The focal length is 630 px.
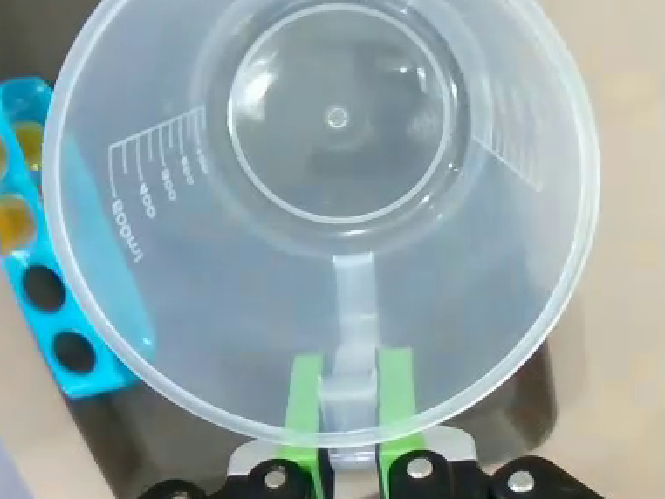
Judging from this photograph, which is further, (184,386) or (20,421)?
(20,421)

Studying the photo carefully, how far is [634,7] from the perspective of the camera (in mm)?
309

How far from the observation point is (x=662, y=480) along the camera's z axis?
1.326 feet

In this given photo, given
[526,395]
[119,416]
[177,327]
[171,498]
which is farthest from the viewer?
[119,416]

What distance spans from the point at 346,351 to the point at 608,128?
0.845 ft

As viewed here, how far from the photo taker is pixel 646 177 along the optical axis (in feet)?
1.110

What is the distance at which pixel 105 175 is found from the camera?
0.119 meters

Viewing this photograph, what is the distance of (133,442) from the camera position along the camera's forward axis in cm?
40.2

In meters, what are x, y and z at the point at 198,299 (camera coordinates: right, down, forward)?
(-0.030, 0.011, 0.138)

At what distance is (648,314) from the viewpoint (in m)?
0.364

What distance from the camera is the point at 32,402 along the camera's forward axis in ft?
1.319

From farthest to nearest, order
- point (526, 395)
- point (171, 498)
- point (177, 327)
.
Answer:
point (526, 395) → point (177, 327) → point (171, 498)

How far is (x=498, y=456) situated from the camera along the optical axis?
0.368 meters

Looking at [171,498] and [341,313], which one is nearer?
[171,498]

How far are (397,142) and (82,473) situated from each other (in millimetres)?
362

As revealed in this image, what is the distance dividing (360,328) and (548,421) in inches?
9.68

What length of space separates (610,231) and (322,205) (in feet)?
0.722

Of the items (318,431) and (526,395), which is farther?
(526,395)

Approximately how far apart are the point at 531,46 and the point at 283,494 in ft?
0.284

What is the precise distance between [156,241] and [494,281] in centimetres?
7.4

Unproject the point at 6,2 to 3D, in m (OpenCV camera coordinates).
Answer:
(-0.189, -0.143, 0.316)

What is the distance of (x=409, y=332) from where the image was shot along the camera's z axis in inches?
5.73

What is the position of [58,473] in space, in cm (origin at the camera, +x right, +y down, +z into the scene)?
(-20.1, 16.9, 42.2)
